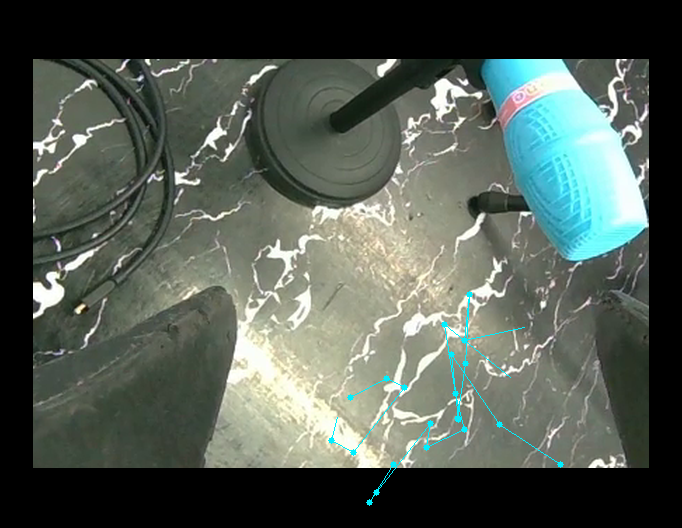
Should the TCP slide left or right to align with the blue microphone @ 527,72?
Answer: right
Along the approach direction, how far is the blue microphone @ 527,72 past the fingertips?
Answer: around 12.7 centimeters
